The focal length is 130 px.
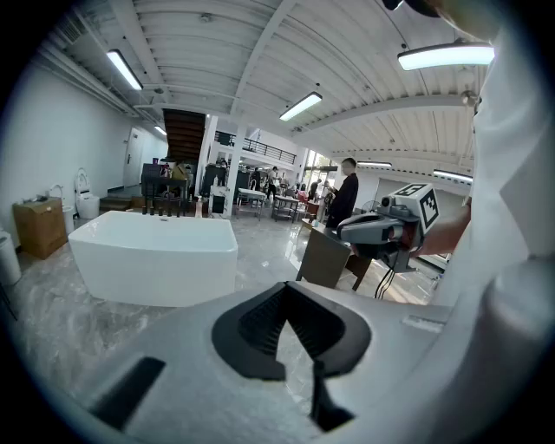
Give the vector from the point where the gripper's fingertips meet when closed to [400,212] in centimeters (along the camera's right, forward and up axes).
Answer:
(18.1, 5.6, 6.6)

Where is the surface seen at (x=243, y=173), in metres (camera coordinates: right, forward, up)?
(-1.143, 3.731, 1.391)

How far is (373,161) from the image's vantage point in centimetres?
338.4

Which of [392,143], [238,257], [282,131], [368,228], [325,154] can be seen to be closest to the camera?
[368,228]

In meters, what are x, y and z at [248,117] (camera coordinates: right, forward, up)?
(-0.895, 2.979, 2.798)

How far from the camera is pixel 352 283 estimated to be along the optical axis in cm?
176.9

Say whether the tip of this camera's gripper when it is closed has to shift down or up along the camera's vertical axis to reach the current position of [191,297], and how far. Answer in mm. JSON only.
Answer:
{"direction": "down", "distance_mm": 583}

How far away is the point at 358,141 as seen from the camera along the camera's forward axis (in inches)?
120.31

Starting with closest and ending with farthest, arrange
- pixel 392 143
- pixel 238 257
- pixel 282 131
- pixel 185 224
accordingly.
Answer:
1. pixel 185 224
2. pixel 238 257
3. pixel 392 143
4. pixel 282 131

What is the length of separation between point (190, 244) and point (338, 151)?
5.160m

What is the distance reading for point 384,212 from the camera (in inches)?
7.98

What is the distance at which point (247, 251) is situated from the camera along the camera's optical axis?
204.6 cm

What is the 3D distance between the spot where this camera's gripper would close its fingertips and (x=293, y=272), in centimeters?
178.8

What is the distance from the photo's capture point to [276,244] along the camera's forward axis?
2.504m

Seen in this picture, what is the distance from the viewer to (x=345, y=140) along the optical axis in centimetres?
323.9

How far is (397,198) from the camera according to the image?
18.6 cm

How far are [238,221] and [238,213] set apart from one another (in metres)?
0.689

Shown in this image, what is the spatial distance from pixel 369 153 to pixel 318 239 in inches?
153.08

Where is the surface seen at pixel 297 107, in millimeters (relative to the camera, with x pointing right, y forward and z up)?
(286, 1851, 1965)

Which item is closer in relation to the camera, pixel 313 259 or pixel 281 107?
pixel 313 259

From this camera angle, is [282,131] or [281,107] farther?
[282,131]

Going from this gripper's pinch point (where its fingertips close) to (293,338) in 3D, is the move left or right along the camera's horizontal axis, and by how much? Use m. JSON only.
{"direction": "right", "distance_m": 0.098}

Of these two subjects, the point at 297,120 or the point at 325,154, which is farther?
the point at 325,154

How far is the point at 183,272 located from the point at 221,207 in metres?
2.470

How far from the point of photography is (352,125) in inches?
93.15

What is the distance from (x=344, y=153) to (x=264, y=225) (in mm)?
3765

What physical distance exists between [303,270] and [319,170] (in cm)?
564.4
